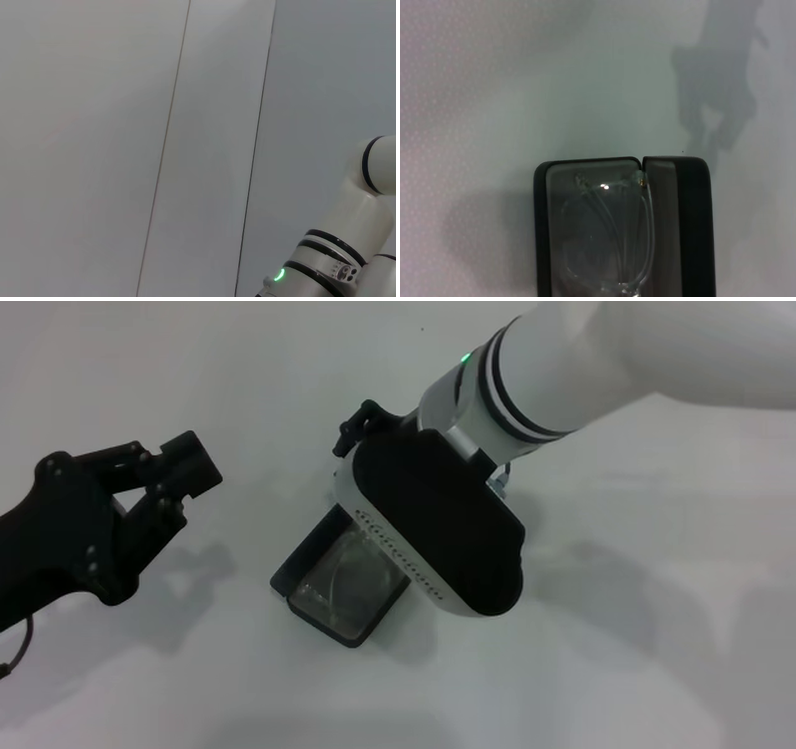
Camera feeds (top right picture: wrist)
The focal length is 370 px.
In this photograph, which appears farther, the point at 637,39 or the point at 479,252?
the point at 637,39

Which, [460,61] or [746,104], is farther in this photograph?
[746,104]

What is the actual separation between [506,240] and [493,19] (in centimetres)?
11.6

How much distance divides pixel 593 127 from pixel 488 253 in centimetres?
9.3

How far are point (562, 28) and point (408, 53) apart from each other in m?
0.084

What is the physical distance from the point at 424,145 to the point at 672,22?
18.3 cm

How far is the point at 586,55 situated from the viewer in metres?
0.228

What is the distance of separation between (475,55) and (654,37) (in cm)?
12.3

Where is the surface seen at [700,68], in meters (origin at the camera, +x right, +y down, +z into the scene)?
(0.074, -0.060, 0.283)

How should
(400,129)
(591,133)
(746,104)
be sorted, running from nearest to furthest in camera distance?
(400,129) → (591,133) → (746,104)

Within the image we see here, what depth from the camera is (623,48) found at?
0.800ft

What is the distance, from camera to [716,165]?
290 mm

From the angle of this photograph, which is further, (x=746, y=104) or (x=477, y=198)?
(x=746, y=104)

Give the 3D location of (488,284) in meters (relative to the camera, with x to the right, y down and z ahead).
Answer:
(-0.058, 0.068, 0.192)

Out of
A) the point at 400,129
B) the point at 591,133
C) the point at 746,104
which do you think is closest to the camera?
the point at 400,129

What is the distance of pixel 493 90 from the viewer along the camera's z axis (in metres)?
0.198

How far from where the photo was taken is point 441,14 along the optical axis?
0.184 metres

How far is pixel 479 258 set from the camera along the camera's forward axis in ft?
0.624

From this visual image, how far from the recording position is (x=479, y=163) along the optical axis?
193 mm

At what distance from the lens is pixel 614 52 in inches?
9.45

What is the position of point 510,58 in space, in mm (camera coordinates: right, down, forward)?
(-49, -49, 203)

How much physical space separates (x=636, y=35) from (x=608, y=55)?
2.8cm

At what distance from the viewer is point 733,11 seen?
304 mm
